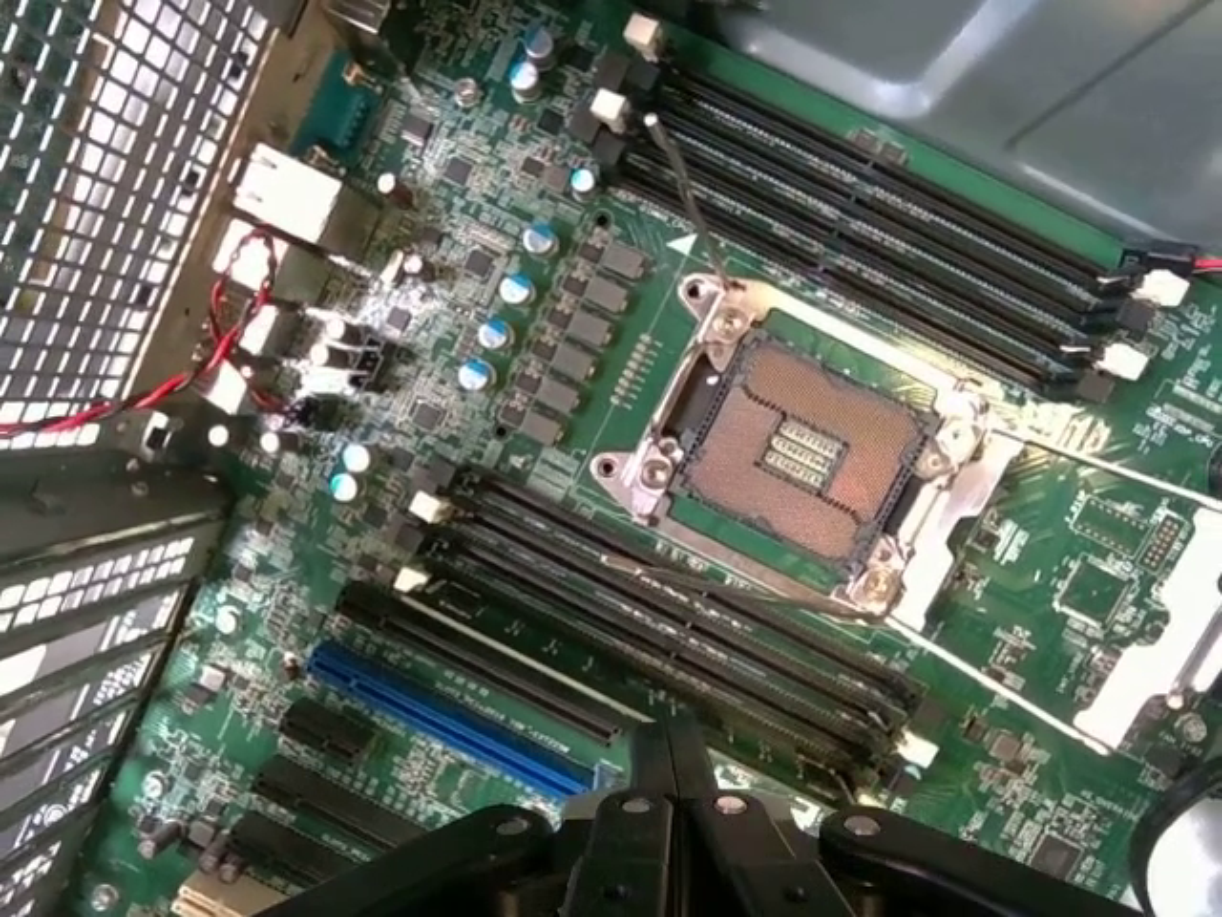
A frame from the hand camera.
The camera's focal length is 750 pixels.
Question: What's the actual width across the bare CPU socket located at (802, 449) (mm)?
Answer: 57 mm

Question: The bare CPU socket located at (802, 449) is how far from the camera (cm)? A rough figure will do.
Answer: Maybe 21 cm.

